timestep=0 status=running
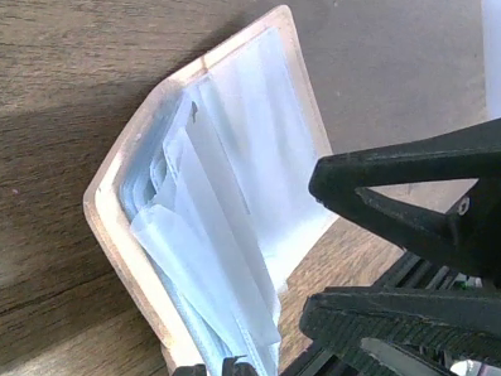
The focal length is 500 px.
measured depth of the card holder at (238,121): 194mm
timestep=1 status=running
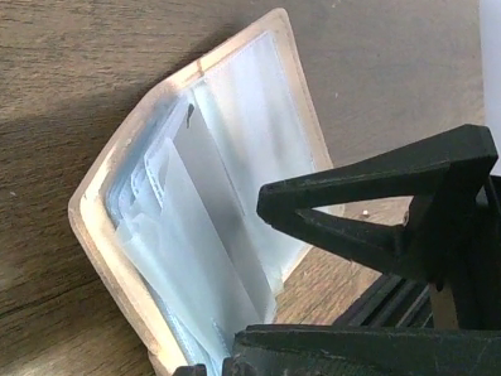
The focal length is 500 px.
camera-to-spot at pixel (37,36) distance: 130mm
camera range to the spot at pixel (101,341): 143mm
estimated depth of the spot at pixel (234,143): 191mm
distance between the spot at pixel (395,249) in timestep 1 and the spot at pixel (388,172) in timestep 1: 41mm
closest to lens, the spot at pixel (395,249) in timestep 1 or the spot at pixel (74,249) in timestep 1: The spot at pixel (74,249) in timestep 1
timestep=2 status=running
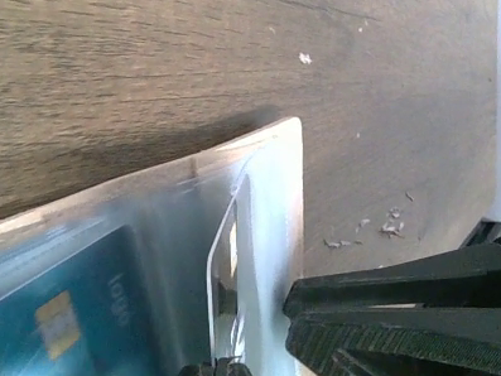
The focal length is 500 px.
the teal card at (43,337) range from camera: 92mm
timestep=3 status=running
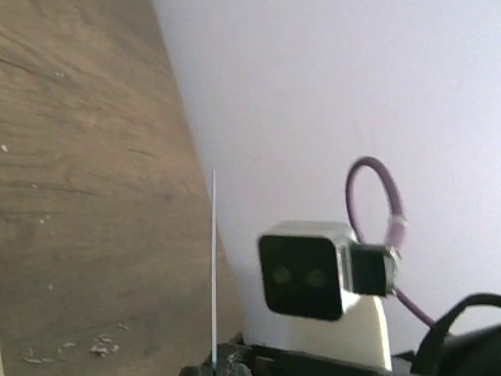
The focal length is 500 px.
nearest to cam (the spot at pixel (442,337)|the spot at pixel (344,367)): The spot at pixel (344,367)
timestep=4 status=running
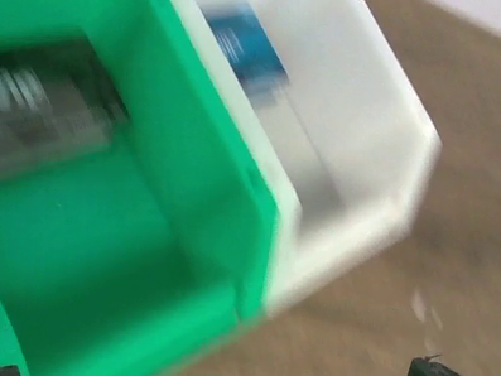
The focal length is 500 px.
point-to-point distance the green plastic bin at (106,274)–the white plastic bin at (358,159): 166mm
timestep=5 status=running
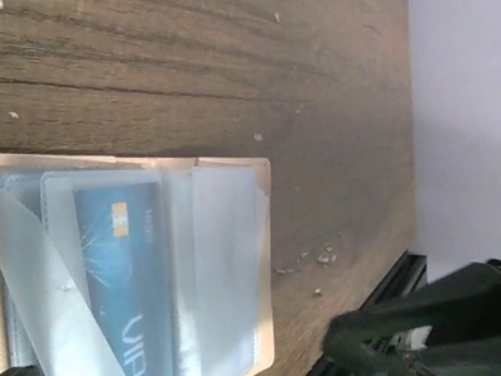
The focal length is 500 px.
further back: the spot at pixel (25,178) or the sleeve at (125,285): The sleeve at (125,285)
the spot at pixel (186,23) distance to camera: 211mm
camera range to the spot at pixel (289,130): 308mm
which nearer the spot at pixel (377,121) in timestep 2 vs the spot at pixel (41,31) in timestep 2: The spot at pixel (41,31) in timestep 2
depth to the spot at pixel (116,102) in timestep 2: 115mm
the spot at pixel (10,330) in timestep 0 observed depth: 119mm
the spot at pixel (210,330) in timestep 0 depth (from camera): 123mm
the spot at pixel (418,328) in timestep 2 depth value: 145mm
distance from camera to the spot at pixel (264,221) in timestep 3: 788mm
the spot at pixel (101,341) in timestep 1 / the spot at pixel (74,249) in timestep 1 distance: 30mm
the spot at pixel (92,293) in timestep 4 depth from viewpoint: 231mm
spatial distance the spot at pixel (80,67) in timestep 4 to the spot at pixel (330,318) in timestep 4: 199mm
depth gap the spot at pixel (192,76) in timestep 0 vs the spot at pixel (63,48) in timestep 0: 39mm
